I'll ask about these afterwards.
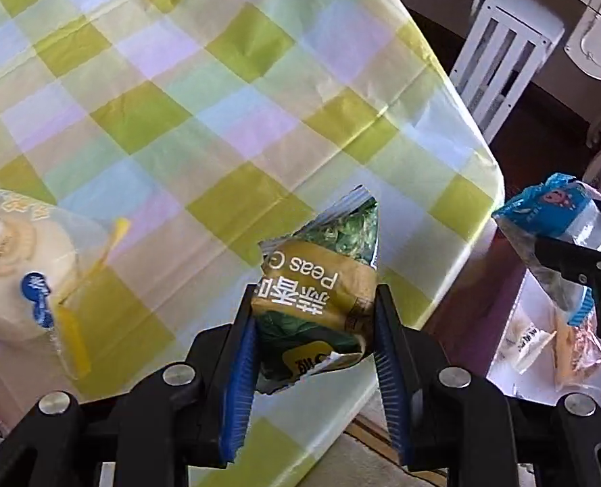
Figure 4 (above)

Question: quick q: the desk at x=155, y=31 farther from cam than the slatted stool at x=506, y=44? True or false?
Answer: False

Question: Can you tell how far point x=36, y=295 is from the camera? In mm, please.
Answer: Approximately 145 mm

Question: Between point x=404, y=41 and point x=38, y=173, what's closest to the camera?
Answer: Point x=38, y=173

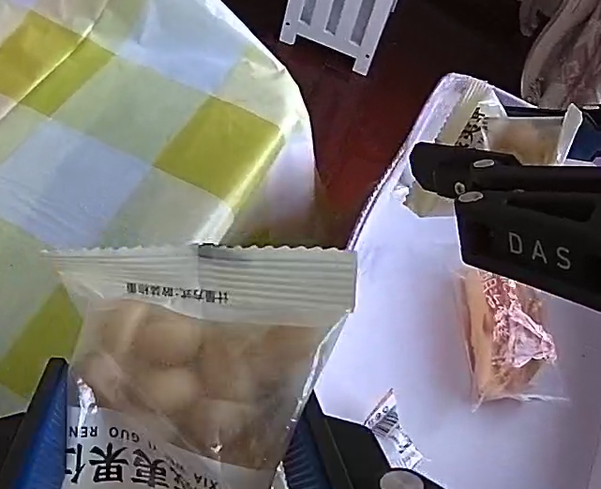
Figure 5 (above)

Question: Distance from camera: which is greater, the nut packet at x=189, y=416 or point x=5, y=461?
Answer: The nut packet at x=189, y=416

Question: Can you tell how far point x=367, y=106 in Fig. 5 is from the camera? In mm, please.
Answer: Approximately 1265 mm

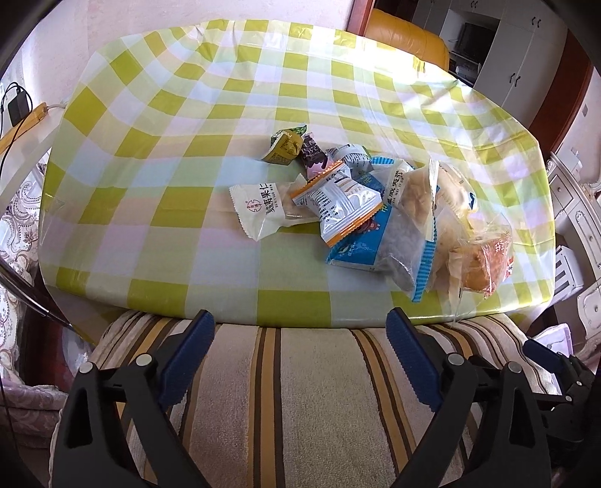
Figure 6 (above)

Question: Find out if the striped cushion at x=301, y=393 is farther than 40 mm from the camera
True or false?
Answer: True

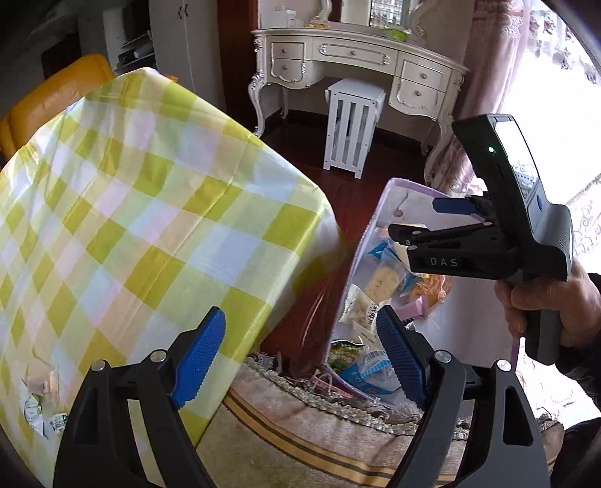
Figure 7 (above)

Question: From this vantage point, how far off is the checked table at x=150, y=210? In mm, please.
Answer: Approximately 245 mm

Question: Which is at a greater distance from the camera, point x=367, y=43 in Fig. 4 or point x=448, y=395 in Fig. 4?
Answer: Point x=367, y=43 in Fig. 4

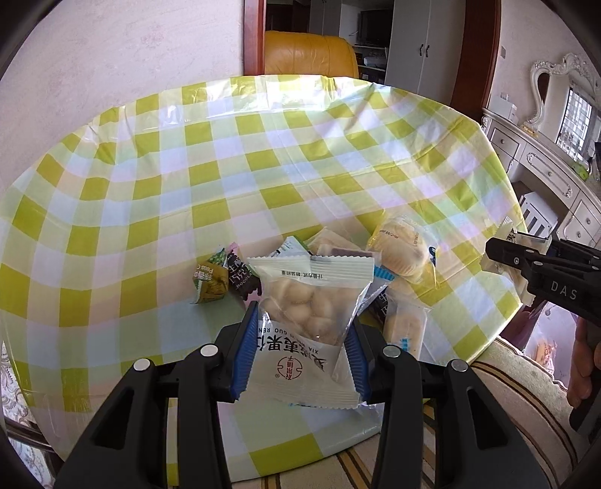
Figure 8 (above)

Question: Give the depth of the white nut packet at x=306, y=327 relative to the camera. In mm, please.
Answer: Approximately 102 mm

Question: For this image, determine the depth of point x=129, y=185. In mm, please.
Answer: Approximately 334 mm

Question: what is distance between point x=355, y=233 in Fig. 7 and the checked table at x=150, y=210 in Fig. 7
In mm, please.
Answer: Approximately 903 mm

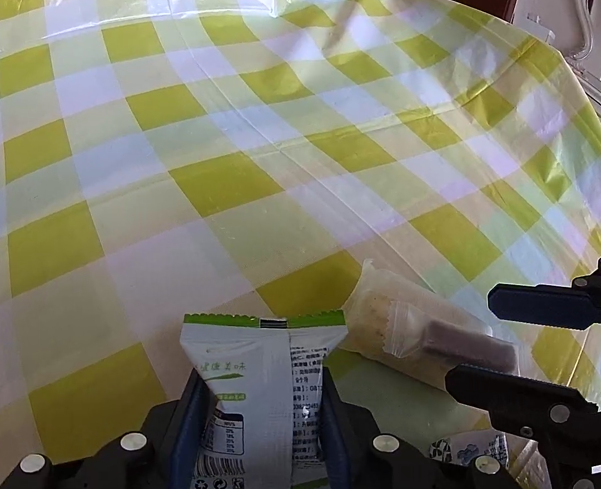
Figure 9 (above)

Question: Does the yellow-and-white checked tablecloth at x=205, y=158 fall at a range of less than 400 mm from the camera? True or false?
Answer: True

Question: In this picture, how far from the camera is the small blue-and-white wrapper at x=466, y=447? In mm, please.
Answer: Approximately 104 mm

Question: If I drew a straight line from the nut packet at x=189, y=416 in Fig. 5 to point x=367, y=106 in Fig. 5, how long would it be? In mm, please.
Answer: Approximately 1224 mm

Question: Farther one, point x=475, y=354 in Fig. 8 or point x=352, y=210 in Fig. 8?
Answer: Point x=352, y=210 in Fig. 8

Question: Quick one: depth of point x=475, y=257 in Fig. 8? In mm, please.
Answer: Approximately 291 mm

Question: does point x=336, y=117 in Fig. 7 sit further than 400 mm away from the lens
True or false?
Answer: True

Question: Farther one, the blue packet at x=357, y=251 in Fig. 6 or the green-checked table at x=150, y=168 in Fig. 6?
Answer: The green-checked table

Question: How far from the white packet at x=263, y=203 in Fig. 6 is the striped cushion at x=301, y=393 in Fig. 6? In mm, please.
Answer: Approximately 158 mm

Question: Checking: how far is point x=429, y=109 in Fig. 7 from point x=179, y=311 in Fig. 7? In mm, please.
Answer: Approximately 1324 mm

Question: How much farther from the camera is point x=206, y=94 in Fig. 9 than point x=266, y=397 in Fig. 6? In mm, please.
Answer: 177 mm

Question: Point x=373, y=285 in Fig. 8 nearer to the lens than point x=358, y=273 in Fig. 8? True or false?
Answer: False

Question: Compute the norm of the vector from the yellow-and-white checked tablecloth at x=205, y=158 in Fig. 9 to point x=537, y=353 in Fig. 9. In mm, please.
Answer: Approximately 248 mm

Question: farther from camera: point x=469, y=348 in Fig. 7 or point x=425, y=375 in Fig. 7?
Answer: Point x=469, y=348 in Fig. 7

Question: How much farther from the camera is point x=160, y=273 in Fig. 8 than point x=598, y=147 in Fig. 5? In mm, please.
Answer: 51 mm

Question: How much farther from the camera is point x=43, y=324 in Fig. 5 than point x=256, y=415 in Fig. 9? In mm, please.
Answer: 100 mm

